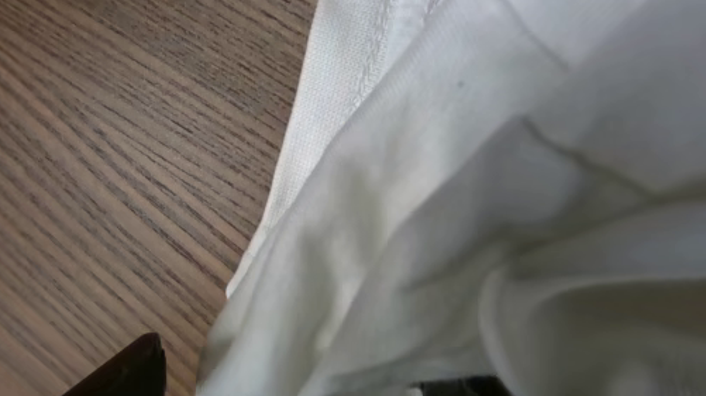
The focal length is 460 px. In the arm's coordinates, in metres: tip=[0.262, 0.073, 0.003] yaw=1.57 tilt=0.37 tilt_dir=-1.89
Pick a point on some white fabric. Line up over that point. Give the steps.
White fabric: at (502, 234)
Where the gripper would land: (311, 325)
Error right in the image: about 0.036 m
Error up in the image: about 0.028 m
Image right, in the arm's axes = (cos(yaw), sin(yaw)) = (cos(1.57), sin(1.57)) = (0.001, 1.000)
Image up, in the arm's axes = (-sin(yaw), cos(yaw)) = (-1.000, 0.001)
Move = error right * image right + error up * image up = 0.036 * (0.001, 1.000) + 0.028 * (-1.000, 0.001) = (-0.028, 0.036) m
New position = tip + move = (0.262, 0.073) + (-0.028, 0.036) = (0.234, 0.109) m
Distance to move = sqrt((-0.028)^2 + 0.036^2) = 0.046 m
Lined up before moving (within 0.02 m)? 0.046 >= 0.02, so no
